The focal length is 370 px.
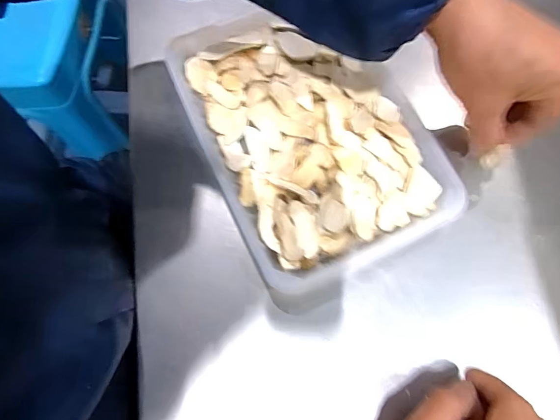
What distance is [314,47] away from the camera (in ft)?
1.05

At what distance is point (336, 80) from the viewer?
0.32 meters

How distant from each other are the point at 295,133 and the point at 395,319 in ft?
0.53

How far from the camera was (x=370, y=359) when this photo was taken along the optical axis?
27.0cm

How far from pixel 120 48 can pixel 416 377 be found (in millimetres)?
1192

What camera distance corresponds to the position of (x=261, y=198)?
292mm

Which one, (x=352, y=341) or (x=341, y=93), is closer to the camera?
(x=352, y=341)

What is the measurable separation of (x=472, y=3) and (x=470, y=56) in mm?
27

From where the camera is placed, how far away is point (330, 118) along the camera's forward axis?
30.8 cm

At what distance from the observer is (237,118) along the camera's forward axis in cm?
31.0

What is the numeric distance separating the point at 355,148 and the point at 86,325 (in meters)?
0.22

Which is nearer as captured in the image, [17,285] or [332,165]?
[17,285]

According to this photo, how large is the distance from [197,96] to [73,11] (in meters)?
0.51

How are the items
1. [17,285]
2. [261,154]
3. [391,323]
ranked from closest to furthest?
[17,285], [391,323], [261,154]

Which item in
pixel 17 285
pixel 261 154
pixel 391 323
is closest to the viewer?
pixel 17 285

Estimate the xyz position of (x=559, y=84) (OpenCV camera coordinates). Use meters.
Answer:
(0.164, -0.074, 0.216)

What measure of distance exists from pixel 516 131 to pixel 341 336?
0.20m

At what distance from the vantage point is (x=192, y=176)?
30.6 cm

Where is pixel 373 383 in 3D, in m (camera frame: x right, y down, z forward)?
(0.067, 0.123, 0.264)

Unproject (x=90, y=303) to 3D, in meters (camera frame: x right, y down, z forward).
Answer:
(-0.112, 0.055, 0.223)

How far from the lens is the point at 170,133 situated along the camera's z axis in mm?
318

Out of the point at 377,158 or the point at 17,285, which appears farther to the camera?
the point at 377,158

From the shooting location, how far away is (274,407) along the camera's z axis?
0.905ft
